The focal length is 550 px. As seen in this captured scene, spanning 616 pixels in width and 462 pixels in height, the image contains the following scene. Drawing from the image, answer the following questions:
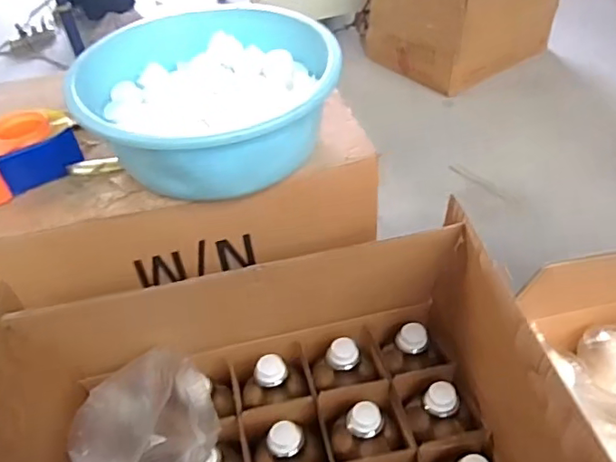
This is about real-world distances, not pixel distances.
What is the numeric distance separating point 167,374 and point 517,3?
161.4cm

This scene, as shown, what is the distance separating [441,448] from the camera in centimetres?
71.1

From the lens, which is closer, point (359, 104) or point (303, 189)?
point (303, 189)

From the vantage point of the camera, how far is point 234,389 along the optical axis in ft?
2.611

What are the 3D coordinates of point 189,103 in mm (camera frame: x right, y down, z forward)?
(-161, -171, 784)

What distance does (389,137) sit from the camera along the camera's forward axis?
165.3cm

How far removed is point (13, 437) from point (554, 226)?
118.9 centimetres

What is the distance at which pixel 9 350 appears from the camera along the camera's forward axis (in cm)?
62.0

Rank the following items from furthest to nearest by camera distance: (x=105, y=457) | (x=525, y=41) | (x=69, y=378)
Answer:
1. (x=525, y=41)
2. (x=69, y=378)
3. (x=105, y=457)

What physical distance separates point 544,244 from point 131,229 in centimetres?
99.7

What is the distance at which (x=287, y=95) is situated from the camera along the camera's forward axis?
76.9 cm

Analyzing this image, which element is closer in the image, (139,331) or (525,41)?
(139,331)

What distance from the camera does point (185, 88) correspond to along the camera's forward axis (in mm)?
808

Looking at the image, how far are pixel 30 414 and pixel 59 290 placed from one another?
0.192m

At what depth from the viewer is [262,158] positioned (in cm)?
67.2

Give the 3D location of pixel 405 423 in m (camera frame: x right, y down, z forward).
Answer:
(0.142, 0.281, 0.762)

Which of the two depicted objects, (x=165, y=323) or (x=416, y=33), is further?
(x=416, y=33)

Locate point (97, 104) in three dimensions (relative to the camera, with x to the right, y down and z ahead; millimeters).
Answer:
(-282, -166, 777)

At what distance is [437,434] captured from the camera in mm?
749

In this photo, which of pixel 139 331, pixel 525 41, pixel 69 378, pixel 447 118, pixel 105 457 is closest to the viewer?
pixel 105 457

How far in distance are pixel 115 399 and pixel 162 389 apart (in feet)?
0.191

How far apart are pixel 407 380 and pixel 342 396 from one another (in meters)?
0.099

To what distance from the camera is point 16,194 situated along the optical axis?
727 mm
